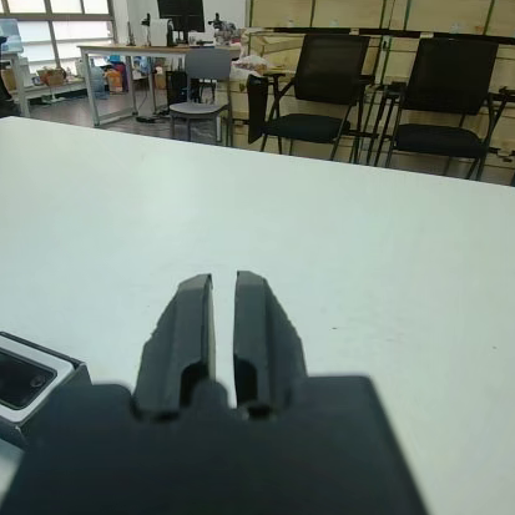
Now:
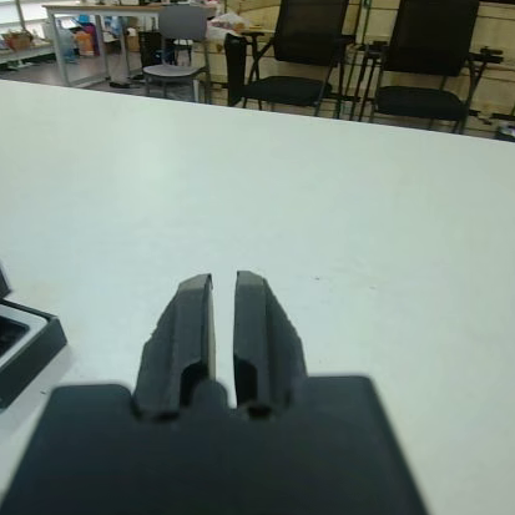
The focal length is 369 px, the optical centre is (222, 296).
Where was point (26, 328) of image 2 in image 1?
[53, 373]
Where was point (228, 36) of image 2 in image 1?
[251, 77]
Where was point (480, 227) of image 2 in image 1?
[493, 278]
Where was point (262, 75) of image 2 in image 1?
[282, 113]
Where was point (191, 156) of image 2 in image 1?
[211, 199]
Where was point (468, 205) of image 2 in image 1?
[481, 254]
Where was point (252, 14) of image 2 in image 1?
[274, 56]
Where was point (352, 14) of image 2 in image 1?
[371, 56]
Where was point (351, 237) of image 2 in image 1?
[362, 286]
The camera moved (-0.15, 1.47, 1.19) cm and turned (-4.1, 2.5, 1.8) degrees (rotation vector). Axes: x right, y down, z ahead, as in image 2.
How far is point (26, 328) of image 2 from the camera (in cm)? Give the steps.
Match in image 1: (53, 373)
Lens distortion: small
Without the rotation = (53, 373) rotated by (4.1, -2.5, -1.8) degrees = (38, 353)
Shift in y = 353 - 328 = 25 px
Pixels from centre = 353 - 296 = 57 px
Depth = (focal length * move down - pixels from centre * move ahead) / shift = (369 * 1.47 - 57 * 1.19) / 25 = (542.43 - 67.83) / 25 = 474.6 / 25 = 19.0 cm
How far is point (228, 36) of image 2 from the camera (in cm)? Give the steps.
Match in image 1: (251, 77)
Lens distortion: small
Without the rotation = (251, 77) rotated by (4.1, -2.5, -1.8) degrees = (228, 40)
Shift in y = 40 - 36 = 4 px, too small to triangulate
Depth ~ 225.1 cm
